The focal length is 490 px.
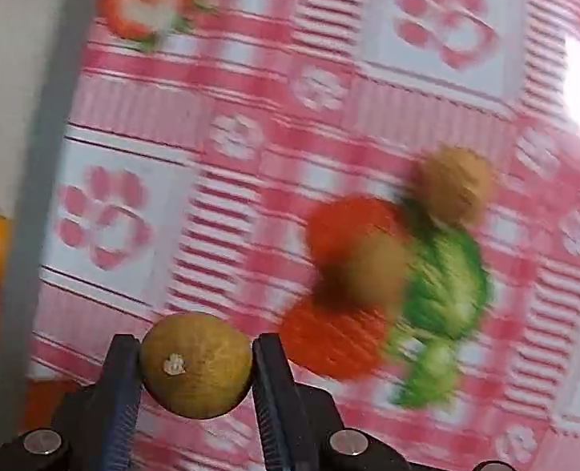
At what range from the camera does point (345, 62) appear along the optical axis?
20.2 cm

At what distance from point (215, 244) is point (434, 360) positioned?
10.5cm

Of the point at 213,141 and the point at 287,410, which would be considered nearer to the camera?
the point at 287,410

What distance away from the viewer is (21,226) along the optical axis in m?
0.180

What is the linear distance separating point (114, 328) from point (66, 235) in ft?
0.157

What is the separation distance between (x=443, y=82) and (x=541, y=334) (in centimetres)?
11.6

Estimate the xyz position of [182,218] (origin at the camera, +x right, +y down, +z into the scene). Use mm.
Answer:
(-45, -7, 205)

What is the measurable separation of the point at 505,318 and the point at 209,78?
164 millimetres

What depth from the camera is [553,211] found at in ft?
0.642

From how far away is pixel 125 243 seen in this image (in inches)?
8.13

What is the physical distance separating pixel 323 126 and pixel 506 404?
5.72 inches

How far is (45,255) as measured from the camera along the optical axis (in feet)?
0.685

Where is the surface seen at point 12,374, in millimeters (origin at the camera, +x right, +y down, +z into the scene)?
(-123, 65, 191)

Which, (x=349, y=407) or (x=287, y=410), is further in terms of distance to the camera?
(x=349, y=407)

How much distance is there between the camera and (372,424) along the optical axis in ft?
0.654

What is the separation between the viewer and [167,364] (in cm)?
10.3

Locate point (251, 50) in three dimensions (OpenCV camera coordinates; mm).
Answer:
(-15, -80, 203)

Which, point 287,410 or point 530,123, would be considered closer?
point 287,410

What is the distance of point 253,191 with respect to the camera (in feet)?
0.666

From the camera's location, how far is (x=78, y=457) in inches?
2.73
